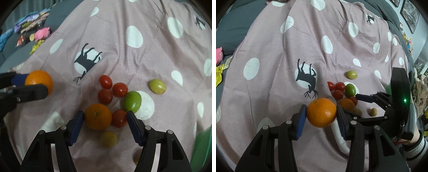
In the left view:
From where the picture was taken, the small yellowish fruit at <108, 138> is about 101 mm away.
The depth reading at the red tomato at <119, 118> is 118 mm.
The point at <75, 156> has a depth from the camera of 86 mm.
